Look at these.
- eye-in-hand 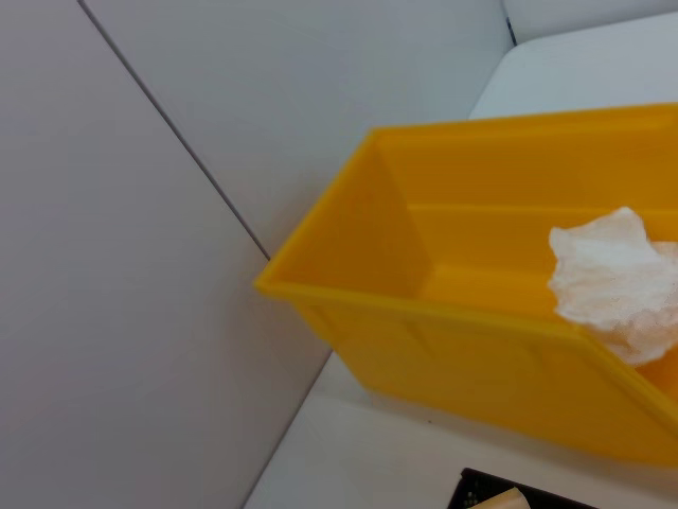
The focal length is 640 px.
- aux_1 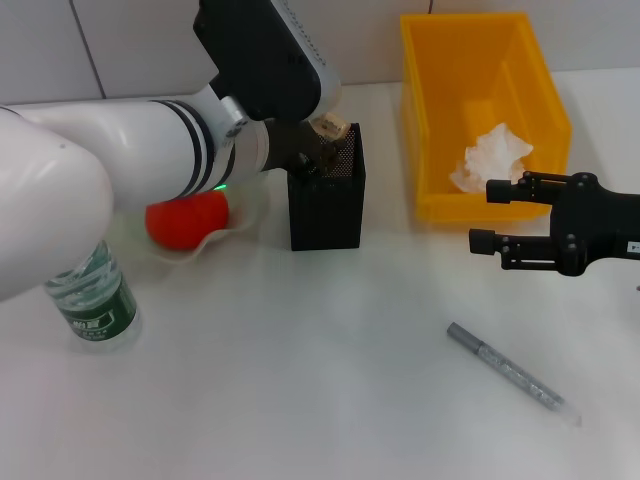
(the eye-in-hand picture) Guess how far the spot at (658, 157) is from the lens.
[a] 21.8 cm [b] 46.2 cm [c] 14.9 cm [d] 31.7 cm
d
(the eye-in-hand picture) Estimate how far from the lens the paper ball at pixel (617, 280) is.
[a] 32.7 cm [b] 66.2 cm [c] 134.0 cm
a
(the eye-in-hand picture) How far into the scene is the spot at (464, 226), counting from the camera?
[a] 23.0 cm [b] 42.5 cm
b
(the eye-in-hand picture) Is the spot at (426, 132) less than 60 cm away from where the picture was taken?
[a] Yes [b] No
a
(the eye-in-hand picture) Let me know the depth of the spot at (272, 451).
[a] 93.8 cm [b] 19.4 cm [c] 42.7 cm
c
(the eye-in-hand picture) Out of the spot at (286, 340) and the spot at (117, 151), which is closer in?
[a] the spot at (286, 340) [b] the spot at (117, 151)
b
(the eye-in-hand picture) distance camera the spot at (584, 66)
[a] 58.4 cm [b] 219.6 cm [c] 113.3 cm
a
